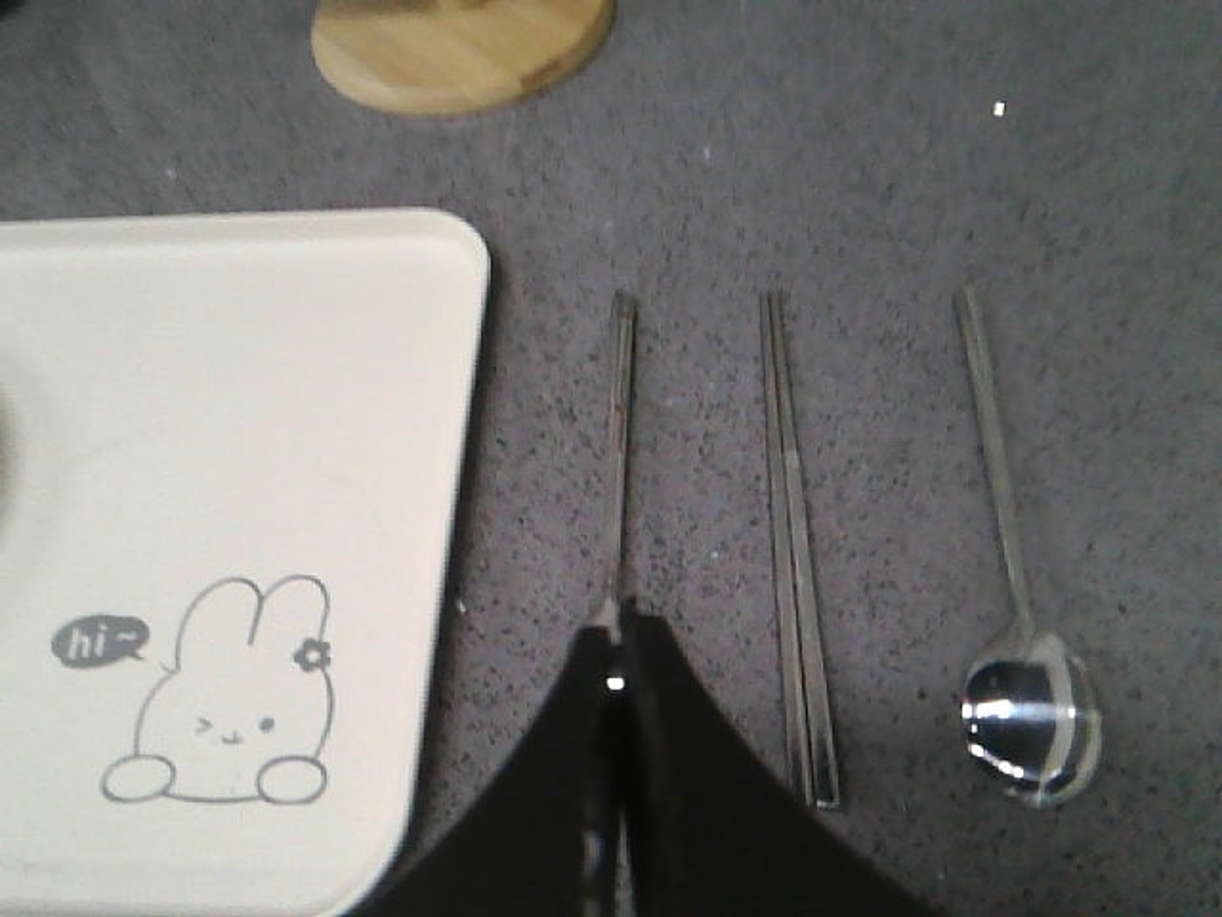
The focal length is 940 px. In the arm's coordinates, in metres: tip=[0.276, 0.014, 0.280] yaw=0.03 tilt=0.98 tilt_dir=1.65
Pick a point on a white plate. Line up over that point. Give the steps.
White plate: pixel (235, 392)
Going straight down, the gripper lands at: (681, 915)
Offset right in the picture: about -0.155 m
Offset up in the picture: about 0.178 m
Picture right, in the arm's axes = (cos(yaw), sin(yaw)) = (cos(0.03), sin(0.03)) = (1.000, 0.030)
Picture up, in the arm's axes = (-sin(yaw), cos(yaw)) = (-0.030, 1.000)
Move = offset right * picture right + offset up * picture up = -0.155 * (1.000, 0.030) + 0.178 * (-0.030, 1.000) = (-0.160, 0.173) m
Goal = tip + move = (0.276, 0.014) + (-0.160, 0.173) = (0.116, 0.187) m
Length of the move = sqrt((-0.160)^2 + 0.173^2) = 0.236 m
Lined up to begin with (within 0.02 m)? 0.236 >= 0.02, so no
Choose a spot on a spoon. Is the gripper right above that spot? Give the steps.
Spoon: pixel (1033, 721)
Going straight down, the gripper lands at: (681, 915)
Offset right in the picture: about 0.101 m
Offset up in the picture: about 0.046 m
Picture right, in the arm's axes = (cos(yaw), sin(yaw)) = (cos(0.03), sin(0.03)) = (1.000, 0.030)
Picture up, in the arm's axes = (-sin(yaw), cos(yaw)) = (-0.030, 1.000)
Move = offset right * picture right + offset up * picture up = 0.101 * (1.000, 0.030) + 0.046 * (-0.030, 1.000) = (0.100, 0.049) m
Goal = tip + move = (0.276, 0.014) + (0.100, 0.049) = (0.376, 0.063) m
Length of the move = sqrt(0.100^2 + 0.049^2) = 0.111 m
Lined up (within 0.02 m)? 0.111 >= 0.02, so no
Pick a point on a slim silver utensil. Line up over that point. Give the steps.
Slim silver utensil: pixel (804, 677)
Going straight down, the gripper lands at: (681, 915)
Offset right in the picture: about 0.040 m
Offset up in the picture: about 0.062 m
Picture right, in the arm's axes = (cos(yaw), sin(yaw)) = (cos(0.03), sin(0.03)) = (1.000, 0.030)
Picture up, in the arm's axes = (-sin(yaw), cos(yaw)) = (-0.030, 1.000)
Move = offset right * picture right + offset up * picture up = 0.040 * (1.000, 0.030) + 0.062 * (-0.030, 1.000) = (0.038, 0.063) m
Goal = tip + move = (0.276, 0.014) + (0.038, 0.063) = (0.314, 0.077) m
Length of the move = sqrt(0.038^2 + 0.063^2) = 0.074 m
Lined up to begin with (within 0.02 m)? 0.074 >= 0.02, so no
